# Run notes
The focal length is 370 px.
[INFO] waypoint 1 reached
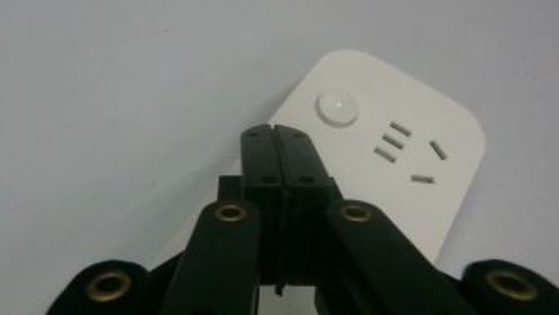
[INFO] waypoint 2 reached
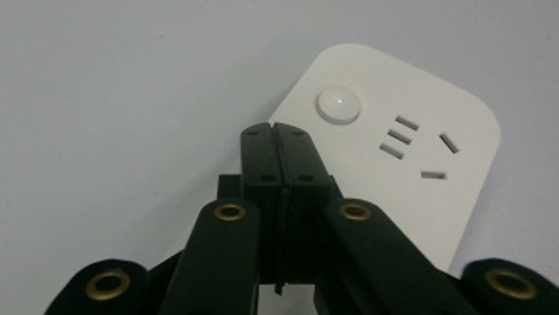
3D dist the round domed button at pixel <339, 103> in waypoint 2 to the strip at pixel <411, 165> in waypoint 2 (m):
0.031
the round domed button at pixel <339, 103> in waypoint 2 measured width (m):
0.014
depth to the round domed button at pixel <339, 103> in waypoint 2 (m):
0.122
